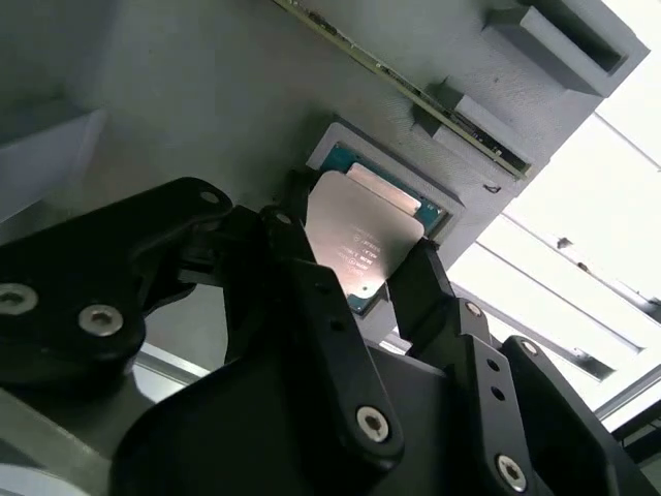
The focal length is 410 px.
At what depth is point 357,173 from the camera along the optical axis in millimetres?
137

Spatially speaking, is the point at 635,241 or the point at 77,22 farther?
the point at 635,241

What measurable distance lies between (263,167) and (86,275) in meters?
0.089

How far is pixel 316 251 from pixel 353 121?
4.7 centimetres

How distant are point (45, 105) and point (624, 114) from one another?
0.655ft

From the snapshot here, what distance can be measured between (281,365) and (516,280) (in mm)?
141

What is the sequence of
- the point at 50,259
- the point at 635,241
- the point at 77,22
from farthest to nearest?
the point at 635,241 > the point at 77,22 > the point at 50,259

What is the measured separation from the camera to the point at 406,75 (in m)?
0.134

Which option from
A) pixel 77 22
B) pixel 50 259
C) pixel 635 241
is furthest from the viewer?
pixel 635 241

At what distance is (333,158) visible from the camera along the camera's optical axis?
0.448 ft

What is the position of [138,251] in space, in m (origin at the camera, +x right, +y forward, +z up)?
(-0.037, 0.080, -0.001)

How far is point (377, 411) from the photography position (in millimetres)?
64

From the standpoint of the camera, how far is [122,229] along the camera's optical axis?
0.082 meters

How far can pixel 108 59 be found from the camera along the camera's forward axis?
0.133m

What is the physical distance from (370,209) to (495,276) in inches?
3.00

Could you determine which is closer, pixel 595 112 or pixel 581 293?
pixel 595 112

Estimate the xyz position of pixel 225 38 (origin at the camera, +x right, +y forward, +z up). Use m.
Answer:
(-0.033, 0.130, 0.066)

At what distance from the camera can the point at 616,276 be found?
181 millimetres

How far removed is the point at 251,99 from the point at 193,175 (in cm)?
3.6

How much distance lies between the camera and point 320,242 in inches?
5.69

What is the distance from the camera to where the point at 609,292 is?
0.185m

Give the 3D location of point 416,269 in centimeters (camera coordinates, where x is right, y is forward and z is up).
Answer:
(3.0, 14.1, -0.8)

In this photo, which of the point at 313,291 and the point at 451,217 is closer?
the point at 313,291
